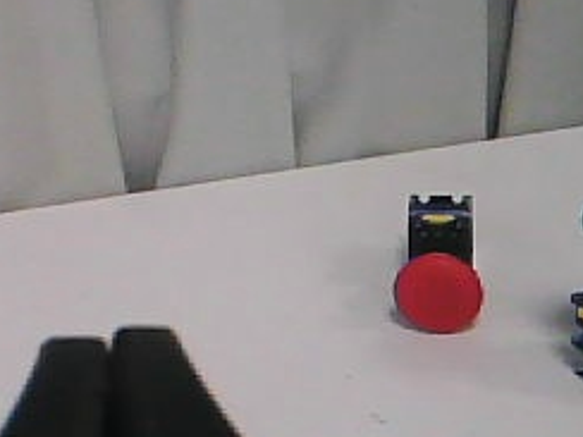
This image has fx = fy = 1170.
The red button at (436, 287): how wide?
about 3.7 cm
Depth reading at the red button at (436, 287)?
about 51.6 cm
